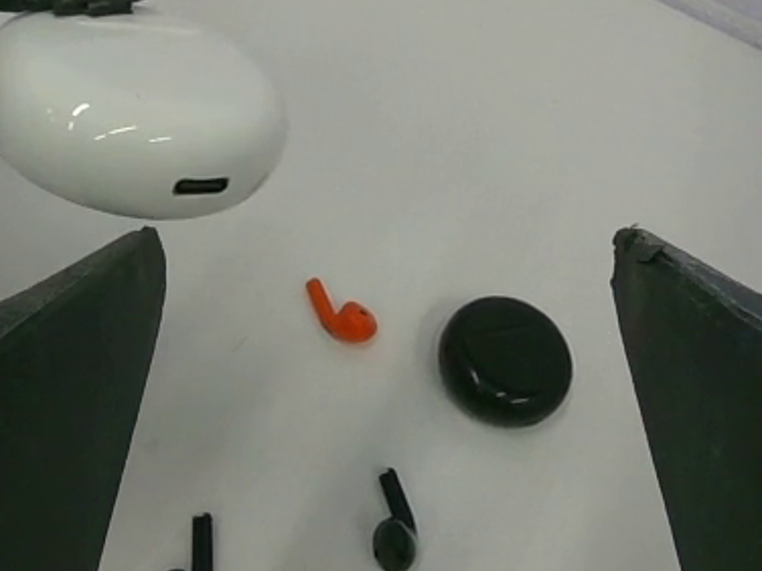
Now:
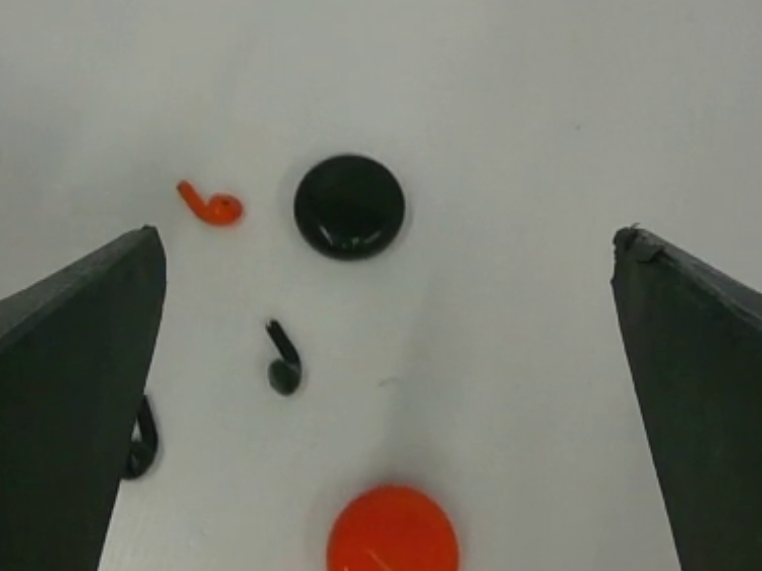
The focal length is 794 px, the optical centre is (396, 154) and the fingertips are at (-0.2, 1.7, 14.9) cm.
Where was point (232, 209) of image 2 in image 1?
[364, 325]
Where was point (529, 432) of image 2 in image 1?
out of view
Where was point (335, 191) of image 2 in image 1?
[488, 334]
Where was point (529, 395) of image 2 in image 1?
out of view
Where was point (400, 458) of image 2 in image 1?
out of view
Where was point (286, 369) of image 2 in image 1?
[397, 535]
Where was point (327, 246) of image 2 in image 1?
[471, 393]
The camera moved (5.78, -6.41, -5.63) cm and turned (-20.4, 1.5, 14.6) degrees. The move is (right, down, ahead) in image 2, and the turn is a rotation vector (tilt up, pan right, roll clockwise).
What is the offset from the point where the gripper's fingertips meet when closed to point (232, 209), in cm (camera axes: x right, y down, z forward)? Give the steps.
Match in image 1: (364, 325)
Lens distortion: small
Without the rotation = (364, 325) rotated by (20.4, -1.5, -14.6) degrees = (351, 47)
Shift in y = 47 − 209 = -162 px
Pixels from centre = 47 − 154 = -107 px
Depth = (focal length × move down − pixels from centre × move ahead) ÷ shift = (794 × (-6.41) − (-107) × (-5.63)) ÷ (-162) = (-5089.54 − 602.41) ÷ (-162) = -5691.95 ÷ (-162) = 35.1 cm
Right of the camera = (x − centre x) × depth ÷ focal length = (232 − 396) × 35.1 ÷ 794 = -7.2 cm
Down from the camera = (y − centre y) × depth ÷ focal length = (209 − 154) × 35.1 ÷ 794 = 2.4 cm
From the fingertips = (right, down, depth) − fingertips = (-7.2, 2.4, 35.1) − (-0.2, 1.7, 14.9) = (-7.0, 0.7, 20.2) cm
Would closing now pinch that exact spot? no
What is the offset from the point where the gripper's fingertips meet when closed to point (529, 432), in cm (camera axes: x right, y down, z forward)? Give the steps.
Match in image 1: out of view, so can't triangulate
Depth by eye ≈ 32.5 cm
Right of the camera = (x − centre x) × depth ÷ focal length = (529 − 396) × 32.5 ÷ 794 = 5.4 cm
Down from the camera = (y − centre y) × depth ÷ focal length = (432 − 154) × 32.5 ÷ 794 = 11.4 cm
From the fingertips = (right, down, depth) − fingertips = (5.4, 11.4, 32.5) − (-0.2, 1.7, 14.9) = (5.6, 9.7, 17.6) cm
Would closing now pinch that exact spot? no
